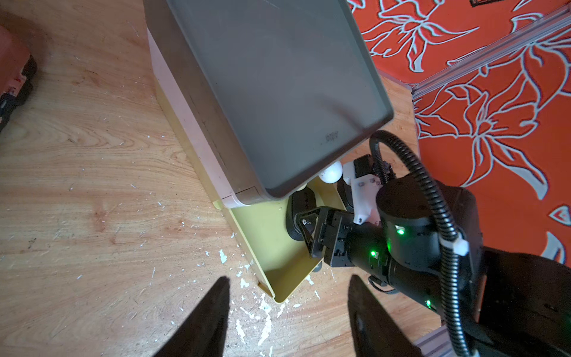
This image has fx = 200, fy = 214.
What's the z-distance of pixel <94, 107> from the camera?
27.3 cm or so.
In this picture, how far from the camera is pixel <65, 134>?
It's about 25.5 cm away.
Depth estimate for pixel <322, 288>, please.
About 40.5 cm.
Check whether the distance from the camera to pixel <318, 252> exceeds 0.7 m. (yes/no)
No.
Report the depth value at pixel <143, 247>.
It's about 27.5 cm away.
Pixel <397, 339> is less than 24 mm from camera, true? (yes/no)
No.
